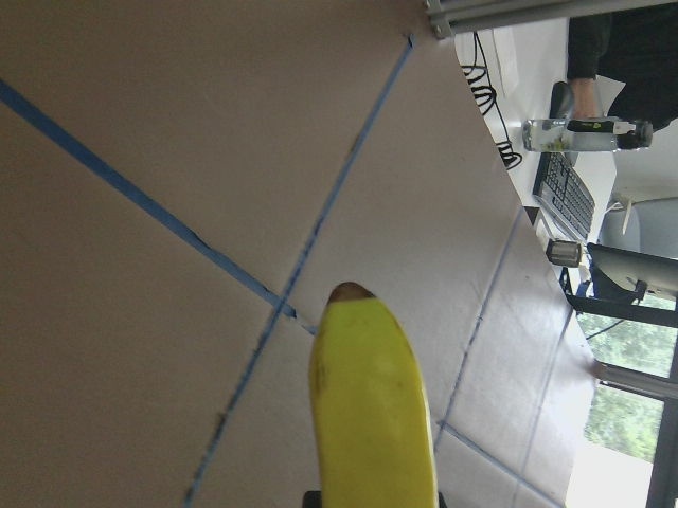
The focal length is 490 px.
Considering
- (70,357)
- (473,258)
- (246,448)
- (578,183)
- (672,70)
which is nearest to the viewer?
(70,357)

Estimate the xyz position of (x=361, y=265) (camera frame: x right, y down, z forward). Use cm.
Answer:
(2.5, 0.9, 55.2)

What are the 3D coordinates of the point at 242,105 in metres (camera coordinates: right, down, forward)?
(-0.080, -0.125, 0.406)

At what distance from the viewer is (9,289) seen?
300 mm

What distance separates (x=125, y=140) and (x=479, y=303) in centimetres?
60.3

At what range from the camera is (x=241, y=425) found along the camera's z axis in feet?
1.474

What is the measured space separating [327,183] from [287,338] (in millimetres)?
158

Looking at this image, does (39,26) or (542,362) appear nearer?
(39,26)

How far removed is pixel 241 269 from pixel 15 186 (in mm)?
180

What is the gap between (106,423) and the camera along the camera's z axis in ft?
1.165

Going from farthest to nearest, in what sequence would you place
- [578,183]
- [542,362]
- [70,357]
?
[578,183], [542,362], [70,357]

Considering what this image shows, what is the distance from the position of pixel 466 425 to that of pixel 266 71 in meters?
0.640

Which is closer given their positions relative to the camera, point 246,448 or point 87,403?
point 87,403

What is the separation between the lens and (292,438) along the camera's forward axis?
0.502m

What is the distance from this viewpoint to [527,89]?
1026 mm

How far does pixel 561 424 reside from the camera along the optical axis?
1.211m

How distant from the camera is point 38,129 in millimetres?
300

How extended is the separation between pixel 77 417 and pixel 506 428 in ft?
2.650

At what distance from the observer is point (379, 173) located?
0.555m

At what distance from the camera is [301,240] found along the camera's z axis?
1.565ft

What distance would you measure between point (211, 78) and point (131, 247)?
0.470 ft

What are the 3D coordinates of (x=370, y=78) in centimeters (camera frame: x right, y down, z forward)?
(3.2, -18.8, 52.0)

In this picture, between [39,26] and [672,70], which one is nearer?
[39,26]
